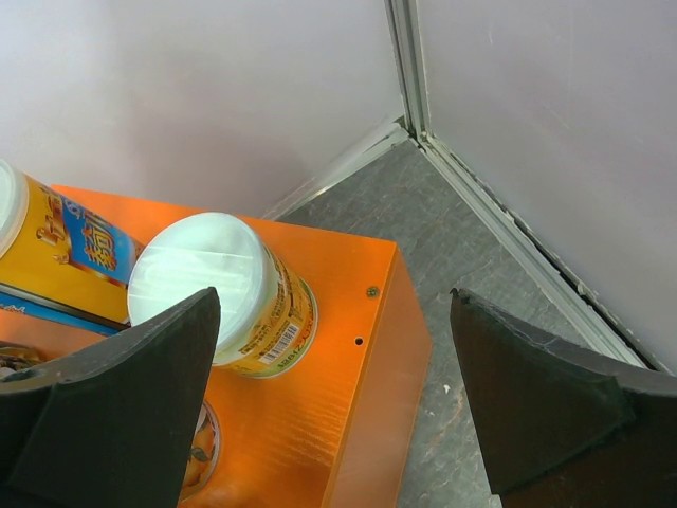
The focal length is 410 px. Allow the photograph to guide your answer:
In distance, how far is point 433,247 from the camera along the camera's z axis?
2.085 feet

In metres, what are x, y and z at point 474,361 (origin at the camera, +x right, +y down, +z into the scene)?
(0.041, 0.032, 0.125)

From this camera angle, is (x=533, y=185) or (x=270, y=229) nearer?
(x=270, y=229)

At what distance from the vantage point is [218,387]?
0.27 meters

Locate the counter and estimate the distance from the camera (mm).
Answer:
(354, 386), 244 mm

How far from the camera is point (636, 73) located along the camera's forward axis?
31.0 centimetres

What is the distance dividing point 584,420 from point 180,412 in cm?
9.7

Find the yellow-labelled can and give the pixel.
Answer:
(221, 289)

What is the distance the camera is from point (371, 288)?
0.26 meters

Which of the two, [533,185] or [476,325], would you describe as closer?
[476,325]

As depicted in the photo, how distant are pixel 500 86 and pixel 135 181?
47.6 cm

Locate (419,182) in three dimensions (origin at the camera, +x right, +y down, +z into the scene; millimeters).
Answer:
(135, -121, 688)

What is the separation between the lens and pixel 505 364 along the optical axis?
0.10 meters

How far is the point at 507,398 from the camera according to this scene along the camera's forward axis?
10.1cm

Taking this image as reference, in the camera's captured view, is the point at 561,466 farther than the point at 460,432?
No

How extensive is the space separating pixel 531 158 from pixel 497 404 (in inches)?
18.85

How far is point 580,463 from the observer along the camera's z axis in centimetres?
7.1

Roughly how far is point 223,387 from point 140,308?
9.0 cm

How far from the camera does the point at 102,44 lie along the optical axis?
41.1cm
